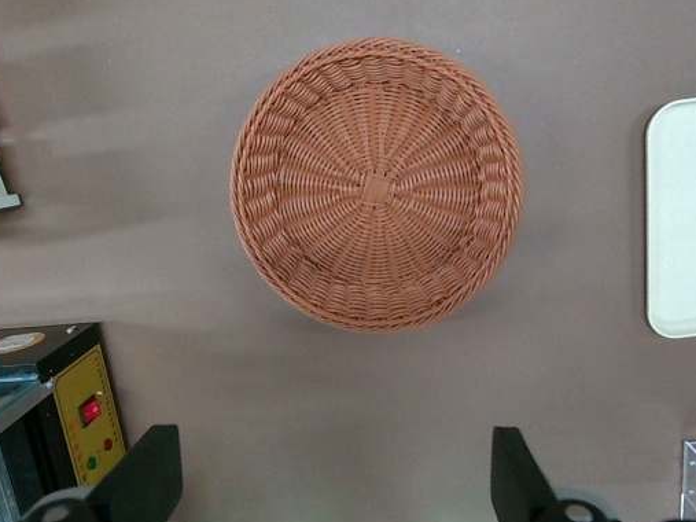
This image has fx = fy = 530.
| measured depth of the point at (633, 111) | 54.3 centimetres. |
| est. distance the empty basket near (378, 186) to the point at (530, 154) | 16.8 centimetres. |
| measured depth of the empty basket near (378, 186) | 57.0 centimetres. |
